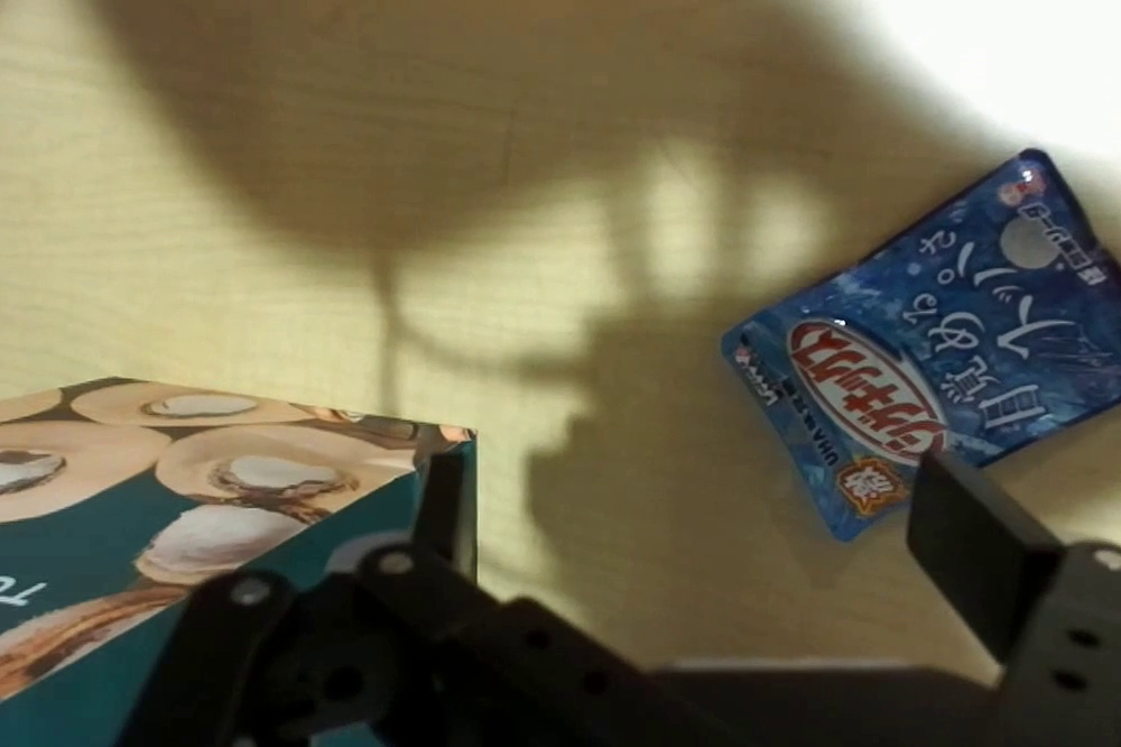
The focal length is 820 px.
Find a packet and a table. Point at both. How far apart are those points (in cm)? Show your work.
Packet: at (953, 338), depth ≈ 27.6 cm
Table: at (191, 303), depth ≈ 40.1 cm
Gap in the image plane ≈ 31.1 cm
Depth gap = 40.1 - 27.6 = 12.5 cm
Distance = sqrt(gap in the image plane^2 + depth gap^2) = sqrt(31.1^2 + 12.5^2) = 33.5 cm
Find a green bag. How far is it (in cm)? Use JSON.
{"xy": [80, 607], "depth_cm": 19.8}
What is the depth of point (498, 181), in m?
0.329
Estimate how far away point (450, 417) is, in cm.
36.3
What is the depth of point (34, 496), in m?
0.263
